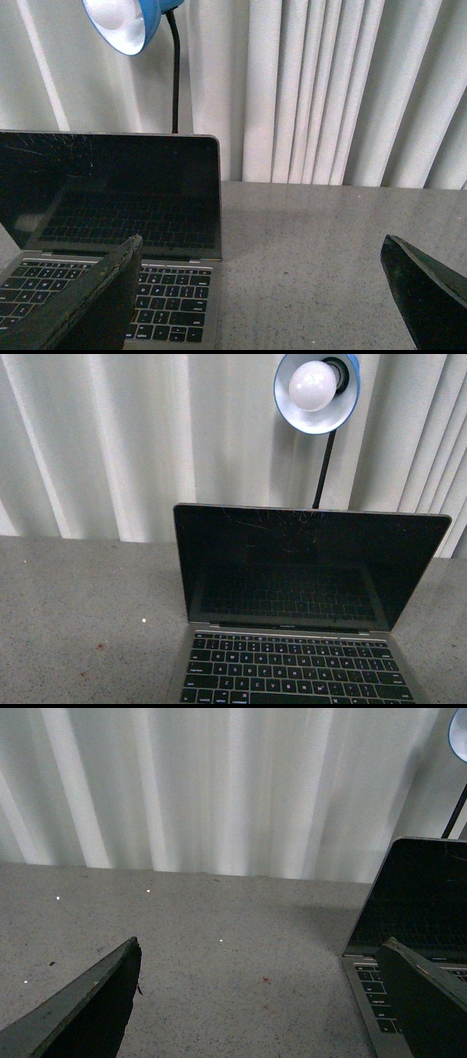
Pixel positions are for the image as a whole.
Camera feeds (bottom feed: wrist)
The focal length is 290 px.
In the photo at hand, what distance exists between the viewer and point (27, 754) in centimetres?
55.3

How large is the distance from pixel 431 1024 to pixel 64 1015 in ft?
0.30

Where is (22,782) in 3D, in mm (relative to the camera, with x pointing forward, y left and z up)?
(569, 414, 208)

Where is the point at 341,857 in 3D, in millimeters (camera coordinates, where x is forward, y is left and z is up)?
(663, -246, 67)

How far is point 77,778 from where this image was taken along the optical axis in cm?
54.3

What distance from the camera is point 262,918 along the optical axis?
1.705 ft

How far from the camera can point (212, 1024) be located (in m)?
0.34

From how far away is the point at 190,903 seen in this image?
0.55 metres

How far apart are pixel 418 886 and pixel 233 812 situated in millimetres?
345

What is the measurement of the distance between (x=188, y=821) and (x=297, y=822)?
223 mm

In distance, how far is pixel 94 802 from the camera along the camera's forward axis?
0.57 metres

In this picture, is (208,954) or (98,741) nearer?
(208,954)

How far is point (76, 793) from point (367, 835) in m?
0.58

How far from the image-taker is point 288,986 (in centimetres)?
39.4

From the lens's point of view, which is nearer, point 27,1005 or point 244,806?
point 27,1005

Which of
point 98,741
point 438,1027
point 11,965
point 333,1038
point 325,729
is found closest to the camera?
point 438,1027

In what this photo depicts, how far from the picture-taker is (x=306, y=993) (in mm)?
386

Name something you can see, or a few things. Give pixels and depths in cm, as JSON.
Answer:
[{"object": "bare grey table", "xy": [219, 949], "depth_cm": 44.7}]
